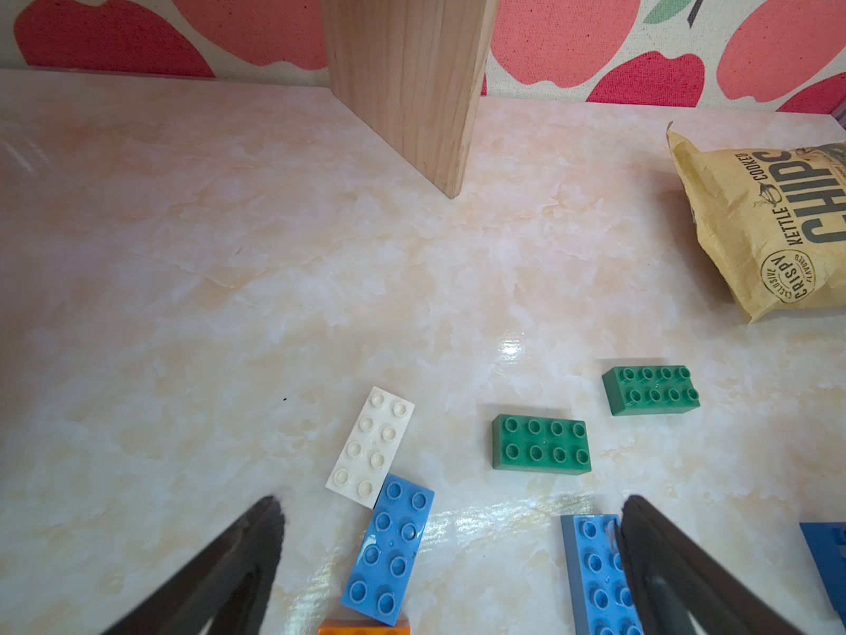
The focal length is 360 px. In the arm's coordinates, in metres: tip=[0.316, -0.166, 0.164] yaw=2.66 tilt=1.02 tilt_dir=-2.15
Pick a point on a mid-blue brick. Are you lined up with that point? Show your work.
Mid-blue brick: at (384, 563)
Spot straight below the gripper: (420, 527)
Gap right in the image ≈ -0.018 m
Gap up in the image ≈ -0.016 m
Image right, in the arm's axes = (cos(yaw), sin(yaw)) = (cos(2.66), sin(2.66)) = (-0.886, 0.463)
Image up, in the arm's axes = (-sin(yaw), cos(yaw)) = (-0.463, -0.886)
Move = gap right × image right + gap up × image up = -0.018 × (-0.886, 0.463) + (-0.016) × (-0.463, -0.886) = (0.023, 0.006) m
Target = tip + move = (0.316, -0.166) + (0.023, 0.006) = (0.339, -0.160) m
Length of the move = √(0.023² + 0.006²) = 0.024 m
Lined up (within 0.02 m)? 0.024 ≥ 0.02, so no
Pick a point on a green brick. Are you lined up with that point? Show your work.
Green brick: at (536, 444)
Spot straight below the gripper: (420, 527)
Gap right in the image ≈ 0.077 m
Gap up in the image ≈ 0.046 m
Image right, in the arm's axes = (cos(yaw), sin(yaw)) = (cos(2.66), sin(2.66)) = (-0.886, 0.463)
Image up, in the arm's axes = (-sin(yaw), cos(yaw)) = (-0.463, -0.886)
Move = gap right × image right + gap up × image up = 0.077 × (-0.886, 0.463) + 0.046 × (-0.463, -0.886) = (-0.090, -0.005) m
Target = tip + move = (0.316, -0.166) + (-0.090, -0.005) = (0.226, -0.171) m
Length of the move = √((-0.090)² + (-0.005)²) = 0.090 m
Lined up (within 0.02 m)? 0.090 ≥ 0.02, so no
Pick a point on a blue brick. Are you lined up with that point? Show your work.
Blue brick: at (843, 543)
Spot straight below the gripper: (420, 527)
Gap right in the image ≈ 0.282 m
Gap up in the image ≈ -0.010 m
Image right, in the arm's axes = (cos(yaw), sin(yaw)) = (cos(2.66), sin(2.66)) = (-0.886, 0.463)
Image up, in the arm's axes = (-sin(yaw), cos(yaw)) = (-0.463, -0.886)
Move = gap right × image right + gap up × image up = 0.282 × (-0.886, 0.463) + (-0.010) × (-0.463, -0.886) = (-0.245, 0.139) m
Target = tip + move = (0.316, -0.166) + (-0.245, 0.139) = (0.071, -0.027) m
Length of the move = √((-0.245)² + 0.139²) = 0.282 m
Lined up (within 0.02 m)? 0.282 ≥ 0.02, so no
